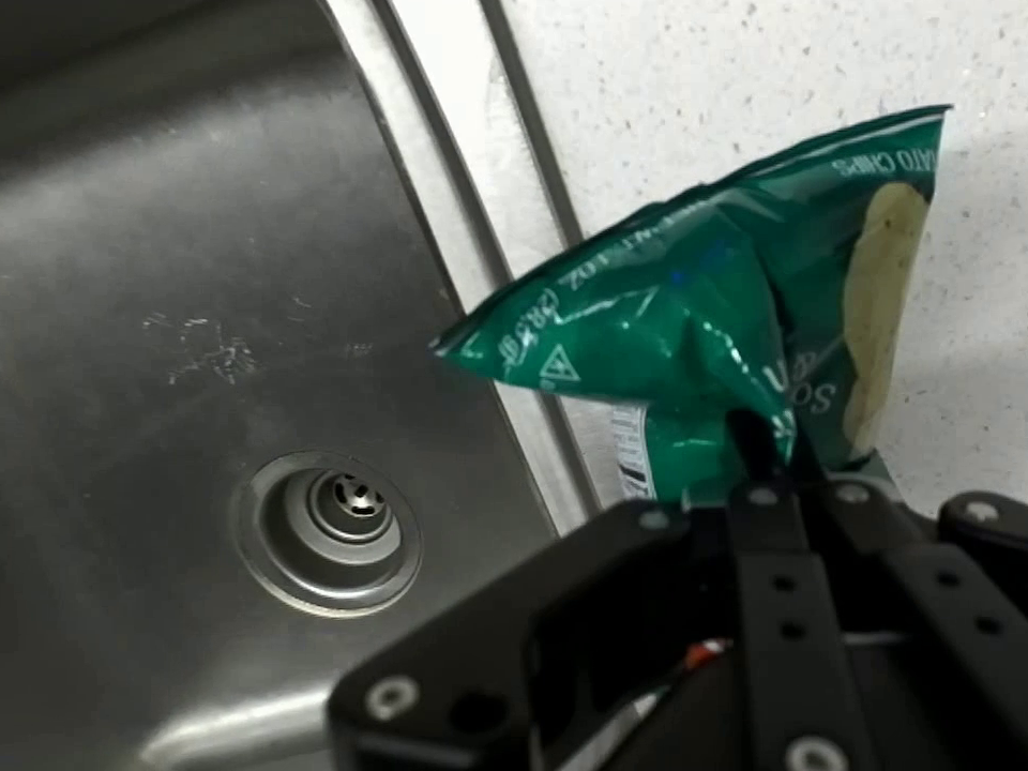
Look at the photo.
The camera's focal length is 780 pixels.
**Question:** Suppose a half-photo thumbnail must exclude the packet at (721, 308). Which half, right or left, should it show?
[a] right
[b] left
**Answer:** [b]

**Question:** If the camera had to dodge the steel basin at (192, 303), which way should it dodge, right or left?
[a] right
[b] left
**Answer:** [a]

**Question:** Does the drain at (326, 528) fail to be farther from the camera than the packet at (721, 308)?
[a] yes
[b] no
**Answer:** [b]

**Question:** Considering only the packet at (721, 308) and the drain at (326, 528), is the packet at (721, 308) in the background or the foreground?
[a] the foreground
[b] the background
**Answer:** [a]

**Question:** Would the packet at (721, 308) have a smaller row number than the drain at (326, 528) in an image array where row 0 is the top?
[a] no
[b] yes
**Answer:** [b]

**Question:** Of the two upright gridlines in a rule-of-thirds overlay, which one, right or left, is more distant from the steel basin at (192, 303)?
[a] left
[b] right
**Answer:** [b]

